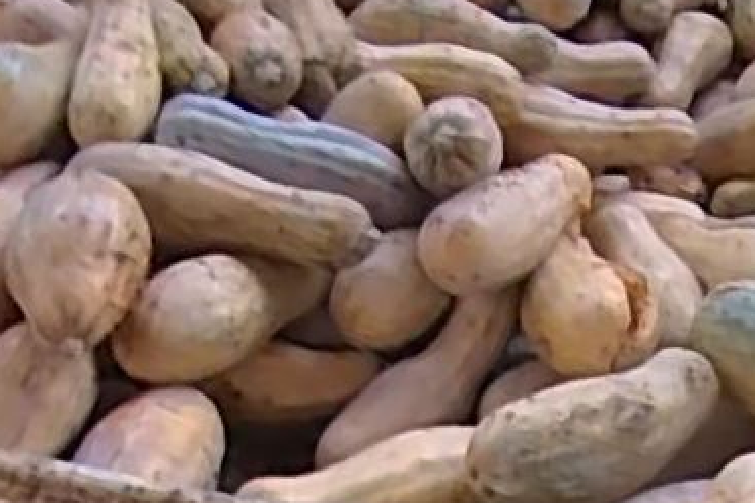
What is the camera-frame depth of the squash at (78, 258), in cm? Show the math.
Edges: (87, 169), (87, 349)
Physical span parallel to the image plane ~ 16.8 cm
Apparent span = 349 - 169 = 180 px
Focal length ~ 1190 px
Distance = focal length * physical span / apparent span = 1190 * 16.8 / 180 = 111.1 cm
